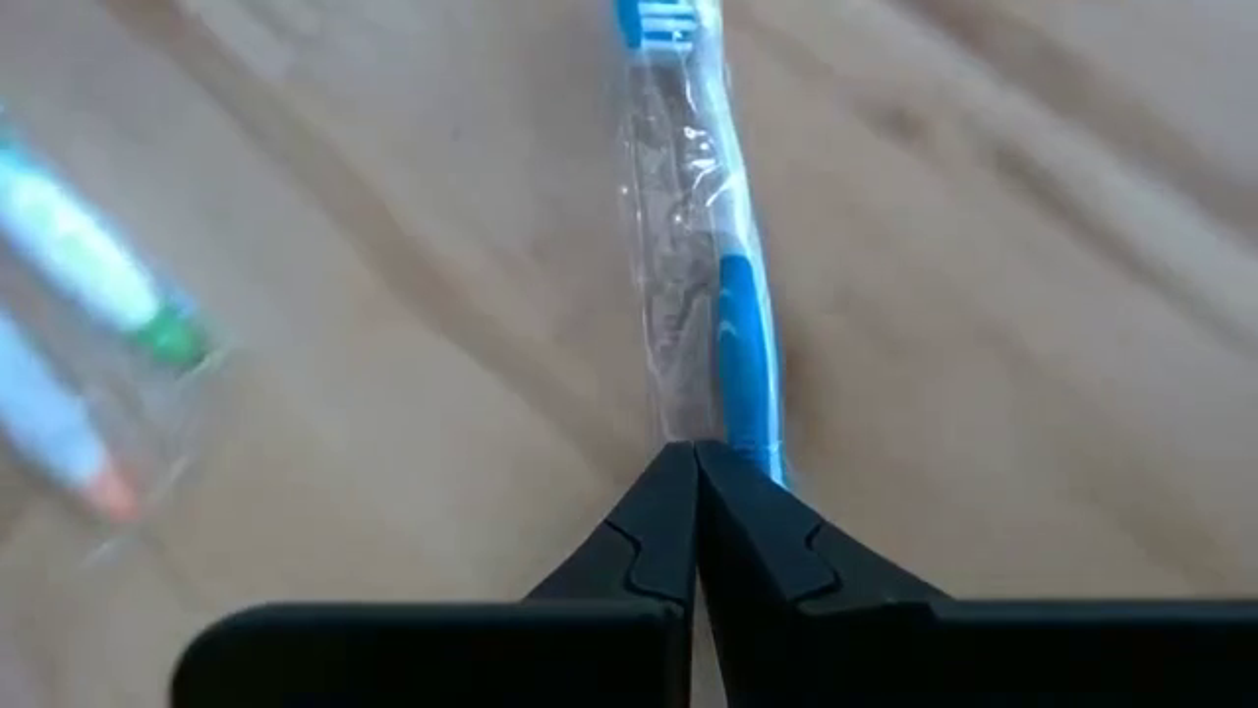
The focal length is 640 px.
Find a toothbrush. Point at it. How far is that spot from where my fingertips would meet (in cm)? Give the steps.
Where the fingertips would meet: at (703, 462), depth ≈ 10.9 cm
Toothbrush: at (54, 233), depth ≈ 14.5 cm
Forward = object depth − fingertip depth = 14.5 − 10.9 = 3.6 cm
Right of the fingertips ≈ -14.6 cm
Down from the fingertips ≈ -4.6 cm
Straight-line distance = √(forward² + right² + down²) = √(3.6² + (-14.6)² + (-4.6)²) = 15.7 cm
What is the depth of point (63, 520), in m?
0.141
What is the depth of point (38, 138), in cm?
15.1
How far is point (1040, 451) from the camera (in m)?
0.101
